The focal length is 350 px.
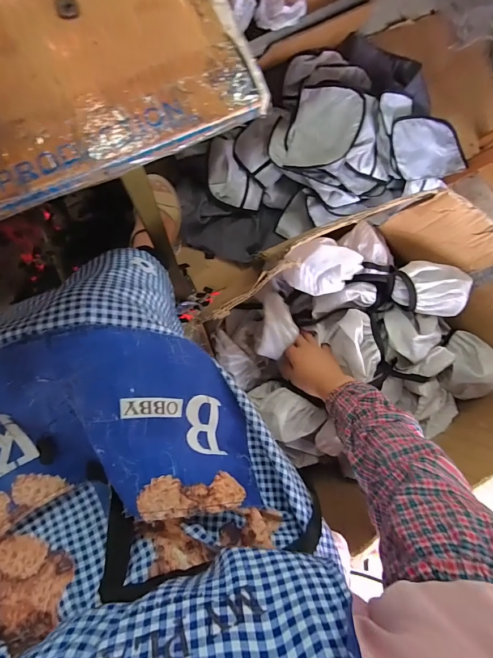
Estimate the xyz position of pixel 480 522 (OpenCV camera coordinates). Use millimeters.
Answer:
(186, 154, 276)

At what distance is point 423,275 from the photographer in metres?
0.569

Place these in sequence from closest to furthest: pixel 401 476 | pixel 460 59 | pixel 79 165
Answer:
pixel 79 165
pixel 401 476
pixel 460 59

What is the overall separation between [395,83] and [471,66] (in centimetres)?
32.0

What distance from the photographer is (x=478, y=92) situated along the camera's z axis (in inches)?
44.35

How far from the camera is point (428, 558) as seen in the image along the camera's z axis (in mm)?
250

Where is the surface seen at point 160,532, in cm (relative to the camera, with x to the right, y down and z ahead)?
(-8.5, 19.9, 34.1)

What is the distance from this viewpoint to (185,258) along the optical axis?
966mm

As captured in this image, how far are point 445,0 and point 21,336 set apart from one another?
60.86 inches

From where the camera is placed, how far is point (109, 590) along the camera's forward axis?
0.305m

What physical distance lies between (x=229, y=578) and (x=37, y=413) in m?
0.233

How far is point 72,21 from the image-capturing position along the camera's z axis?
21.6 centimetres

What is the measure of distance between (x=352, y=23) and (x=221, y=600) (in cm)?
134.5

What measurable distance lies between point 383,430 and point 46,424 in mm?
363

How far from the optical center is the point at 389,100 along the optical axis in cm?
90.7

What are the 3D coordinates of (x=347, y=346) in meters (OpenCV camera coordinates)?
(0.165, 0.029, 0.572)

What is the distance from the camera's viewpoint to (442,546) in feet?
0.834

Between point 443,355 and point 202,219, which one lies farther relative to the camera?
point 202,219

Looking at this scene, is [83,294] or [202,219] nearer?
[83,294]

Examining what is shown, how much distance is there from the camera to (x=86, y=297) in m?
0.328

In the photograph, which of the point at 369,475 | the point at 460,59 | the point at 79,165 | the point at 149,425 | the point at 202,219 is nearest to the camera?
the point at 79,165

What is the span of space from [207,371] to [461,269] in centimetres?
47.5

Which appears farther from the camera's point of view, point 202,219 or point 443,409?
point 202,219
